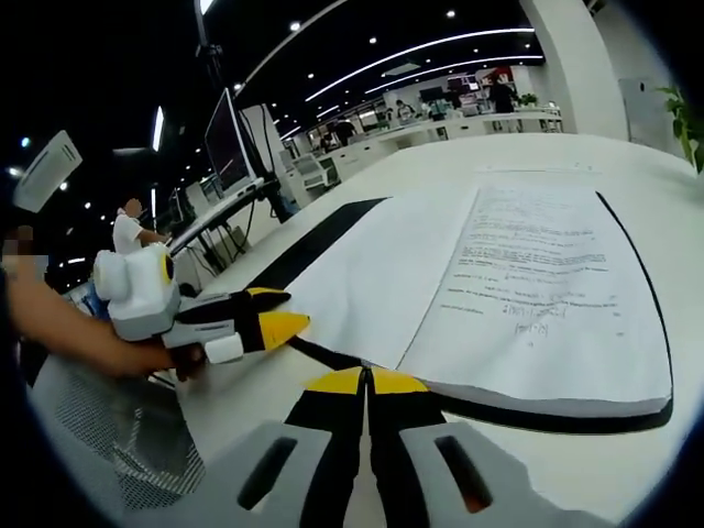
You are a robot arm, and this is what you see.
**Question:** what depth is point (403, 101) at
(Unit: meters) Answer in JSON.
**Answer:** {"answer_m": 4.86}

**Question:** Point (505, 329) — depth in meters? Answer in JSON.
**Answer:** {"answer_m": 0.11}

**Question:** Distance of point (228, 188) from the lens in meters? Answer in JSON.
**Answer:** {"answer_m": 0.60}

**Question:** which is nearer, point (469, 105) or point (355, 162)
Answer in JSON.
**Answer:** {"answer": "point (355, 162)"}

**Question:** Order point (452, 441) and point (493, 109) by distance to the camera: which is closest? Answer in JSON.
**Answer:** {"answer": "point (452, 441)"}

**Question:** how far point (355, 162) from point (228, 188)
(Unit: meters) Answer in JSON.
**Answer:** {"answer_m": 2.27}

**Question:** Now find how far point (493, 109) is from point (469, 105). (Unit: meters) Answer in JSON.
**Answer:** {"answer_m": 0.46}

